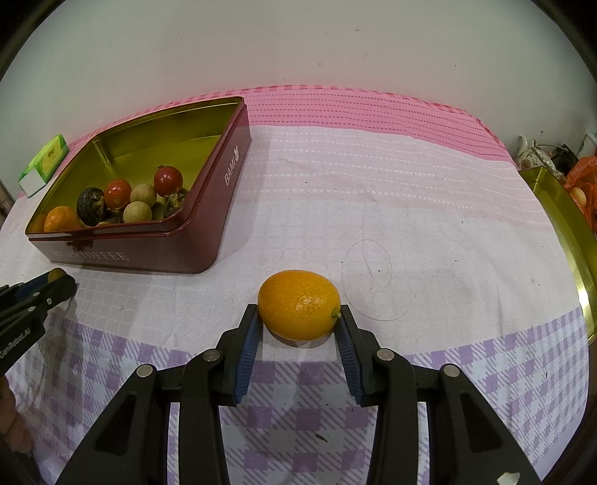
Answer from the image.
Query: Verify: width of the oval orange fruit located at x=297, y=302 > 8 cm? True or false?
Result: false
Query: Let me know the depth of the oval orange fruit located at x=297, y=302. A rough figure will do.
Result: about 4 in
